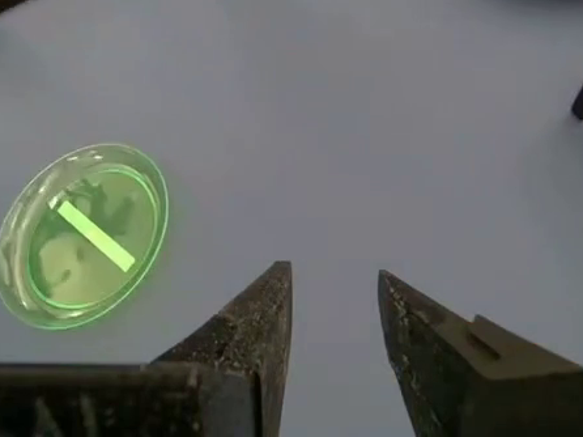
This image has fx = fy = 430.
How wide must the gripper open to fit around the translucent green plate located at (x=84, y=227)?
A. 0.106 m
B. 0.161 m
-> B
